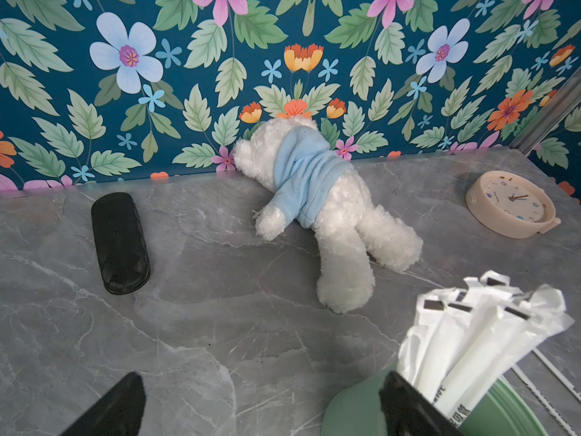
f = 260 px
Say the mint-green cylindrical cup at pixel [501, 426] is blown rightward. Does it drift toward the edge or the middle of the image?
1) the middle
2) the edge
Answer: 2
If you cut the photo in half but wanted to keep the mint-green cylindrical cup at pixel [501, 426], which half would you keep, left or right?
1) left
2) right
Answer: 2
